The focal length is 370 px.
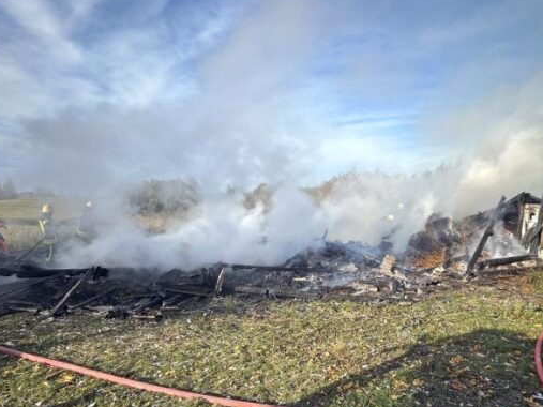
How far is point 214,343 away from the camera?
7.69m

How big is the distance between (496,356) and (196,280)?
8.73 m

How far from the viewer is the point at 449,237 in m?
21.2

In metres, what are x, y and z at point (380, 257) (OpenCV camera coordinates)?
(5.14, 2.55, 17.26)

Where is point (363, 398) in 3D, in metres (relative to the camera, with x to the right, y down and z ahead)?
(1.28, 2.71, 5.08)

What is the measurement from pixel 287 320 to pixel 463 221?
16963 mm

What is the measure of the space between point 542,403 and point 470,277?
32.7 feet

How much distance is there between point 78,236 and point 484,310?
14881mm

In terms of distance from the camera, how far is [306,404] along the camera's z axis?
5031mm

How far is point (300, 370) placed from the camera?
617 cm

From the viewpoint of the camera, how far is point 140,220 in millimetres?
18526

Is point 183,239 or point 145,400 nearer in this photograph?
point 145,400

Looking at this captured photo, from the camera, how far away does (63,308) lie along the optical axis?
33.2 feet

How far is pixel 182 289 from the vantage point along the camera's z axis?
1155 cm

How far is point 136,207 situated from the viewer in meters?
18.3

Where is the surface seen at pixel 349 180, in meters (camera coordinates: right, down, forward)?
(6.67, -1.94, 31.48)

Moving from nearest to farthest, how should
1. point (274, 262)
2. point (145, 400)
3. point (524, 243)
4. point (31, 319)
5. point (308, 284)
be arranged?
point (145, 400) → point (31, 319) → point (308, 284) → point (274, 262) → point (524, 243)

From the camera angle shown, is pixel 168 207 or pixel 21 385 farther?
pixel 168 207

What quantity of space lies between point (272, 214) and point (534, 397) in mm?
13374

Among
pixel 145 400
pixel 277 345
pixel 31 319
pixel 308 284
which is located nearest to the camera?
pixel 145 400

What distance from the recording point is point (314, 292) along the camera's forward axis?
11632 millimetres

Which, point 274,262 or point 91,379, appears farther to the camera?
point 274,262

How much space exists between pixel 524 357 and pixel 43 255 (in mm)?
16301
